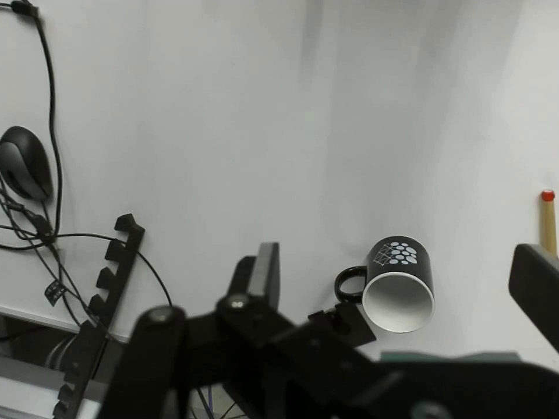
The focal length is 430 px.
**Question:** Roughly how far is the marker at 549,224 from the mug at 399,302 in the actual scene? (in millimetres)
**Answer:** approx. 209 millimeters

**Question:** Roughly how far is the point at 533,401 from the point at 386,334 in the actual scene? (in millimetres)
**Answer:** approx. 579 millimeters

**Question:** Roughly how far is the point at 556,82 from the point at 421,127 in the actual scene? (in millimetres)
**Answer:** approx. 152 millimeters

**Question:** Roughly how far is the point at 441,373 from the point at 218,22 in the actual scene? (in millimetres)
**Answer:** approx. 536 millimeters

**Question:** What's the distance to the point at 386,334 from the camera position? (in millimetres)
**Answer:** approx. 629 millimeters

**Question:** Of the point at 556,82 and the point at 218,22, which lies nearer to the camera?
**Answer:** the point at 556,82

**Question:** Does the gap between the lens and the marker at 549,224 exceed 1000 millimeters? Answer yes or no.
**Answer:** no

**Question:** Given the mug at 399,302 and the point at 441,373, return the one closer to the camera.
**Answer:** the point at 441,373

